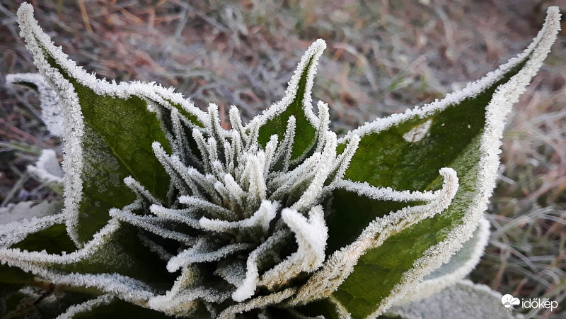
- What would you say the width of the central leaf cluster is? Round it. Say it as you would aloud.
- two inches
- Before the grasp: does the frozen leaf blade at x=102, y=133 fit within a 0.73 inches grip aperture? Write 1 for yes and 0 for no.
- 0
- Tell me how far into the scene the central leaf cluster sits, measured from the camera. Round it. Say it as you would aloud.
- five inches
